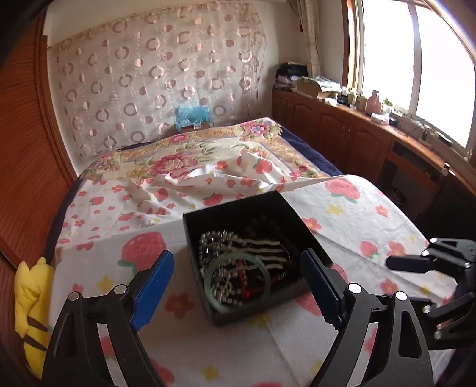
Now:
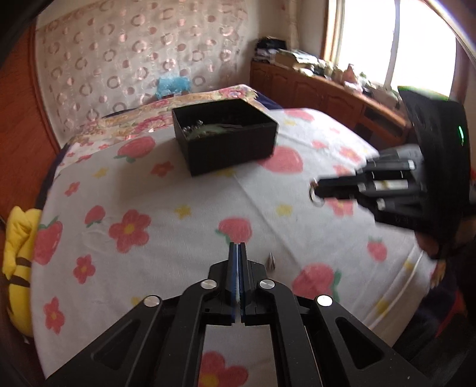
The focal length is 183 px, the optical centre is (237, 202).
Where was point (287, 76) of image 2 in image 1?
[311, 106]
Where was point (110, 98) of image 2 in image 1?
[127, 126]
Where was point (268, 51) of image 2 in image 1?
[290, 78]
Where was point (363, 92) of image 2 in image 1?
[390, 123]
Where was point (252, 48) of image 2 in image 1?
[273, 75]
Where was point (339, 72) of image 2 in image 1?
[364, 100]
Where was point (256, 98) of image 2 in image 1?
[280, 134]
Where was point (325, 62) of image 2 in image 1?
[348, 89]
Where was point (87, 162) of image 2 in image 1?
[90, 254]
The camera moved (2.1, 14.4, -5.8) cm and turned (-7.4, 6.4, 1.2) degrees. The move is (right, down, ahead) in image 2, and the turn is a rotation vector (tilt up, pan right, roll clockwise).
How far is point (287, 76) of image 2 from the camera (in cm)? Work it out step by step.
In image 1: (311, 106)
Lens distortion: too large to triangulate
Depth: about 144.8 cm
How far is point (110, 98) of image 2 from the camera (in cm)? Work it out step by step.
In image 1: (127, 126)
Lens distortion: too large to triangulate
Depth: about 134.4 cm
